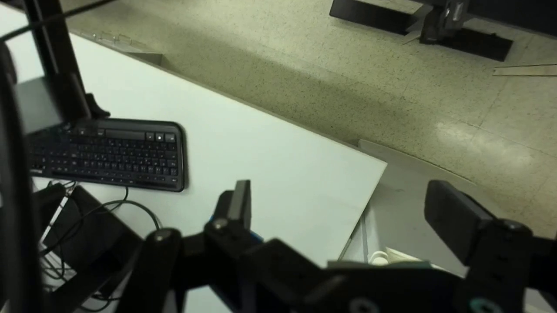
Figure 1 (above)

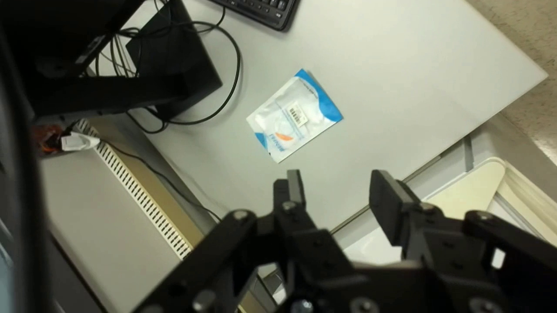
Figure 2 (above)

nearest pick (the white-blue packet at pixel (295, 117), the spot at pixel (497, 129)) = The spot at pixel (497, 129).
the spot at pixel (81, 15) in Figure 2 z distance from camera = 0.50 metres.
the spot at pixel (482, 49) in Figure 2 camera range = 0.53 metres.
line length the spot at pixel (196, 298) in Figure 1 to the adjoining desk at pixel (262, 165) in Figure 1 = 0.42 metres.
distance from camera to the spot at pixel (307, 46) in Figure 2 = 0.68 metres.
